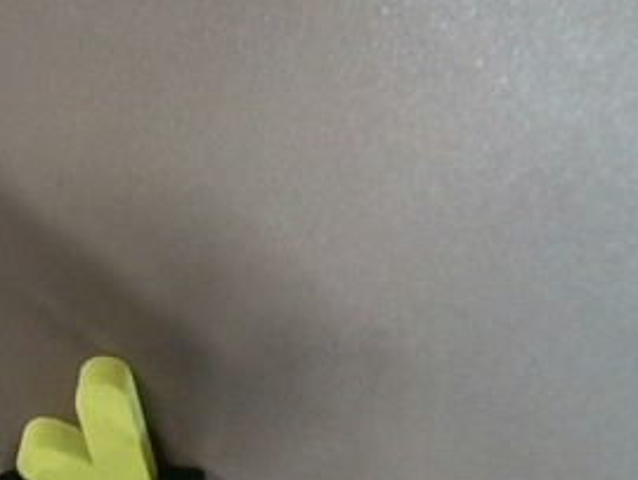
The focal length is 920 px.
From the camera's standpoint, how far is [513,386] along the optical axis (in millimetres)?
159

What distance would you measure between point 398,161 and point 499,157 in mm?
15

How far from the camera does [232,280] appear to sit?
14.3cm

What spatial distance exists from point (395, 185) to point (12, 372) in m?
0.067

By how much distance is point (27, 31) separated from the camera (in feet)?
0.398

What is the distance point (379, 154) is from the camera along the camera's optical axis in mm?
138

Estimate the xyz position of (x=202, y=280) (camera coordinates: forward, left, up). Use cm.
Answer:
(14.2, 1.8, -0.6)

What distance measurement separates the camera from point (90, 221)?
135mm

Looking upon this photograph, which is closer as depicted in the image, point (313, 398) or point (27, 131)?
point (27, 131)

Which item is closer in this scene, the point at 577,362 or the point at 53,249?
the point at 53,249

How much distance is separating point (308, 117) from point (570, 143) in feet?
0.128

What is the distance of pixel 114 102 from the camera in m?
0.128

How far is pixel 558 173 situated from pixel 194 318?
5.9 cm

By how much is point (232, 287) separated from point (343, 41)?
0.041 m

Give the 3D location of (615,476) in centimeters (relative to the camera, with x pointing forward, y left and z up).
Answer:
(17.0, -5.0, -4.0)

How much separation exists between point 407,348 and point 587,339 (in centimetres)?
2.9

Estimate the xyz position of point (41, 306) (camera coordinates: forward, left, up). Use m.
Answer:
(0.140, 0.043, -0.011)

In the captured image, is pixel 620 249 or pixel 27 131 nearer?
pixel 27 131

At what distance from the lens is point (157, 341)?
0.146m

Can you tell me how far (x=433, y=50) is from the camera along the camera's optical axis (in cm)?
13.2

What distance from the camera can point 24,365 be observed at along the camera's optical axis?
5.67 inches
